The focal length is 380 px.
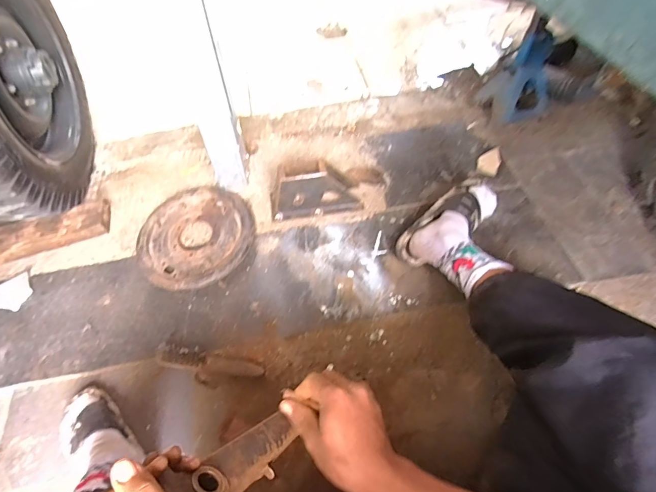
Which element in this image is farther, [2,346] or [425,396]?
[2,346]

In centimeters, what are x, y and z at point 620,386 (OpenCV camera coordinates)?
(31.7, 15.4, 44.0)

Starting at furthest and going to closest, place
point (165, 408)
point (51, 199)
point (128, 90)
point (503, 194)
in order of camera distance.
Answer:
point (128, 90), point (503, 194), point (51, 199), point (165, 408)

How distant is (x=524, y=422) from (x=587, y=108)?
961 mm

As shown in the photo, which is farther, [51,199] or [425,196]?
[425,196]

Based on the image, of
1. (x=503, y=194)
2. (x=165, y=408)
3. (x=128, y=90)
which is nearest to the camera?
(x=165, y=408)

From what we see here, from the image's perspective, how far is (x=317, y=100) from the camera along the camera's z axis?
1210 millimetres

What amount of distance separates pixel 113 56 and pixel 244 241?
0.775m

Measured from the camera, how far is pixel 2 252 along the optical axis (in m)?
0.887

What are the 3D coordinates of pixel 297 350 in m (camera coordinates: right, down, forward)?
(-0.066, 0.220, 0.797)

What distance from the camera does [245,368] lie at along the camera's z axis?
767mm

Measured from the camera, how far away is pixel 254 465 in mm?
354

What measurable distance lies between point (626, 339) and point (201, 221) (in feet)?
2.785

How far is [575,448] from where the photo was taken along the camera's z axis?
42.6 centimetres

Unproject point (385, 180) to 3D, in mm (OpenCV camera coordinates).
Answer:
(152, -175, 1038)

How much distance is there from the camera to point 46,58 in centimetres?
80.4

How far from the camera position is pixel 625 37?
1.109 ft

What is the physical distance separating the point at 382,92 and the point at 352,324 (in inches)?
30.73

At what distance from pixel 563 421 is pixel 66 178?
1062 mm

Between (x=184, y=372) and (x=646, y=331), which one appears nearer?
(x=646, y=331)

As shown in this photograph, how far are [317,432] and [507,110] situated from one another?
3.452ft

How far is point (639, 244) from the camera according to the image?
880 mm

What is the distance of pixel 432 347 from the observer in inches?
31.87
